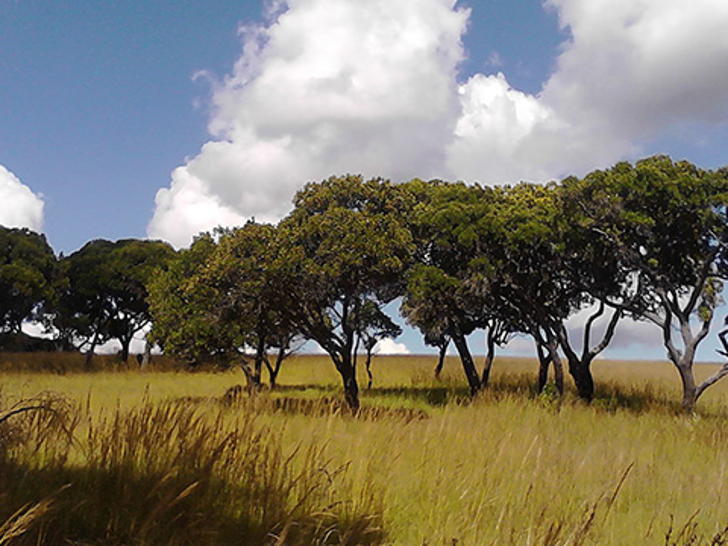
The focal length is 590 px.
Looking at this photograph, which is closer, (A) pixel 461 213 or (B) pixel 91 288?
(A) pixel 461 213

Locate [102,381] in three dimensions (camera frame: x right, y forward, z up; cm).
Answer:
(-1221, 2746, -506)

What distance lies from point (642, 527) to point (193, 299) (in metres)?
16.4

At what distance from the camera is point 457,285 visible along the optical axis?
717 inches

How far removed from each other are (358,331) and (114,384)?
1372 cm

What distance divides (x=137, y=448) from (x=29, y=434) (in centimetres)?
129

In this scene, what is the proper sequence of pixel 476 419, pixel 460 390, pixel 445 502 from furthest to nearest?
pixel 460 390 → pixel 476 419 → pixel 445 502

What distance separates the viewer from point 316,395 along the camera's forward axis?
943 inches

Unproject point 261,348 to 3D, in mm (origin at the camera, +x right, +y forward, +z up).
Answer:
(-4254, 24575, -3112)

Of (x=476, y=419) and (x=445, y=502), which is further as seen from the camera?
(x=476, y=419)

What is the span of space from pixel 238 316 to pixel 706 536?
13.9 m

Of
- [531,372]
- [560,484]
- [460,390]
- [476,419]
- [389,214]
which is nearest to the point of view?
[560,484]

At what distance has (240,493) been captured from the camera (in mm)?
5255

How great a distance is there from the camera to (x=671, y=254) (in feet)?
65.7

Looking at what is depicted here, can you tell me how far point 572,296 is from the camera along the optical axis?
23.3 meters

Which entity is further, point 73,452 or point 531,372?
point 531,372

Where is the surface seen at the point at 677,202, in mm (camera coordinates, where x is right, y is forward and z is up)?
(9253, 17827, 2087)

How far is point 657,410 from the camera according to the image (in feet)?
61.1

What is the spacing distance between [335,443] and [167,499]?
14.1ft

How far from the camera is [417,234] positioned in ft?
68.4

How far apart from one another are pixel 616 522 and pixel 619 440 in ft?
18.3

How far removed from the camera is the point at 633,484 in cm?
808

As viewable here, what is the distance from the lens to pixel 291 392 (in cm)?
2584
